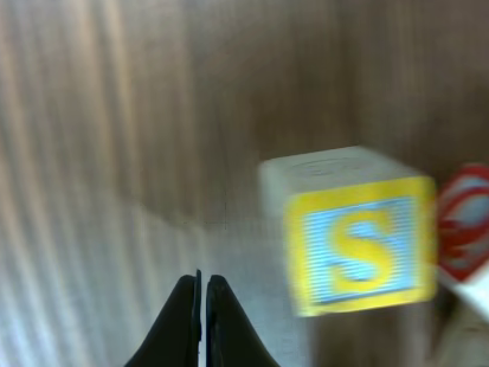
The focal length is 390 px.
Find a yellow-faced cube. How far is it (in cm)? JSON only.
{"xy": [347, 199], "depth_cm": 7.9}
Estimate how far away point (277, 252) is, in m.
0.11
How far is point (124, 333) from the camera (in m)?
0.12
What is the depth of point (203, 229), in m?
0.11
